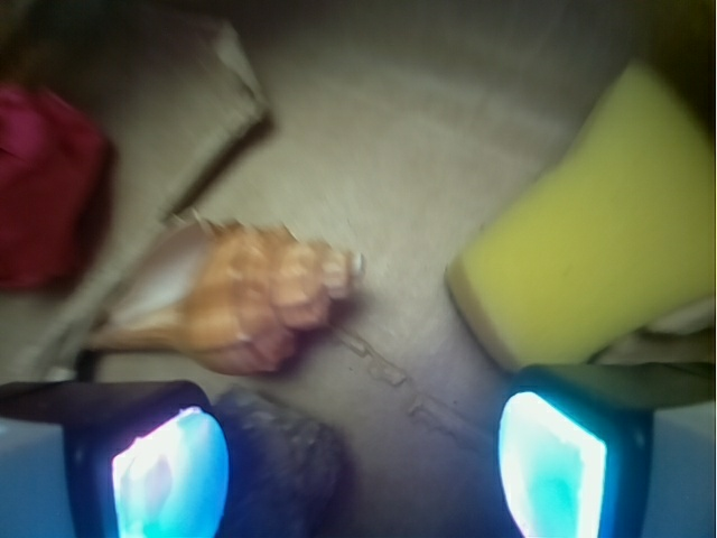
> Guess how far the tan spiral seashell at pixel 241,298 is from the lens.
Around 6.3 centimetres.
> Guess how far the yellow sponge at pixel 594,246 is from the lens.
Around 6.0 centimetres.
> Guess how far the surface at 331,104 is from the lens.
Around 10.0 centimetres.
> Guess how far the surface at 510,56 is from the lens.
Around 8.8 centimetres.
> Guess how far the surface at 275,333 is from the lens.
Around 6.5 centimetres.
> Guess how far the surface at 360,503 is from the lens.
Around 8.3 centimetres.
